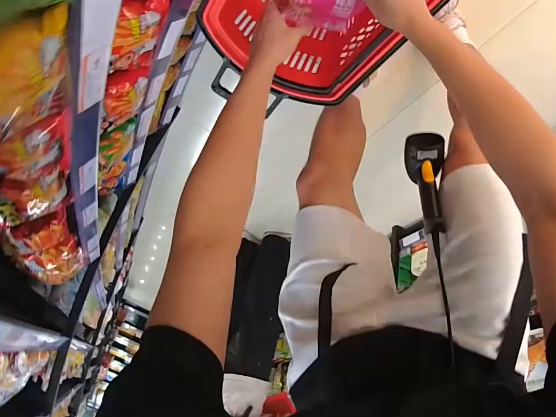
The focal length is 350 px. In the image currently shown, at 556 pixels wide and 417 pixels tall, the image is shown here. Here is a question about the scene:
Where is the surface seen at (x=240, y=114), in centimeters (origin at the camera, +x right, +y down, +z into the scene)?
(-4.8, -11.3, 41.7)

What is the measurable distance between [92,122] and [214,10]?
323 mm

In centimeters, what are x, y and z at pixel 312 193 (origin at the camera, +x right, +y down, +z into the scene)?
(6.3, -2.7, 64.1)

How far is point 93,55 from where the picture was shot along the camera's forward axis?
298 mm

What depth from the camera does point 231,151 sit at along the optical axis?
397 millimetres

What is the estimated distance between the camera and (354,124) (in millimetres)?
772

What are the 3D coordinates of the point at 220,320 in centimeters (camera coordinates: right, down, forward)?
(-5.4, 10.1, 30.6)

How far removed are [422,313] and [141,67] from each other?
24.35 inches

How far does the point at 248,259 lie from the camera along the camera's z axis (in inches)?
70.38

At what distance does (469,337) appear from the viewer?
0.40 m

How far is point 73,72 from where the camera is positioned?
0.969 ft

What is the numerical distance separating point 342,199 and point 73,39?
52.1 cm

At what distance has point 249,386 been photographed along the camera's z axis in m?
1.34

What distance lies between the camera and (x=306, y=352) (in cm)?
53.0

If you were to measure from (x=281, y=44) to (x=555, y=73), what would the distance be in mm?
850

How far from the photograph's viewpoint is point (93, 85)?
34.2cm
